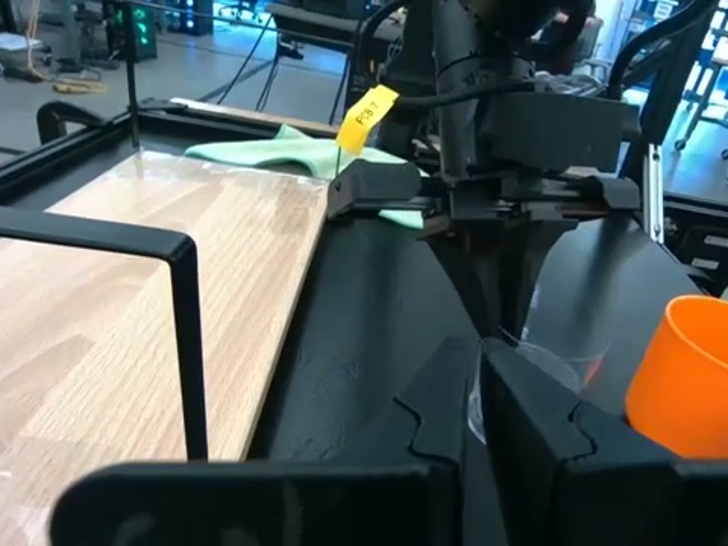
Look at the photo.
Operator question: is the board near x=59, y=387 to the gripper's left in this view? Write 1 for yes and 0 for no. Answer: 1
Where does the orange cup near x=727, y=370 sit laterally compared with the fingertips? Answer: I'd say 6.0 inches to the right.
Would moving the gripper 8.2 inches in its pointing direction leave it still before the board near x=59, y=387? Write 1 for yes and 0 for no. Answer: 0
How far does the arm still need to advance before the fingertips are even with the orange cup near x=727, y=370? Answer: 5.4 inches along the approach axis.
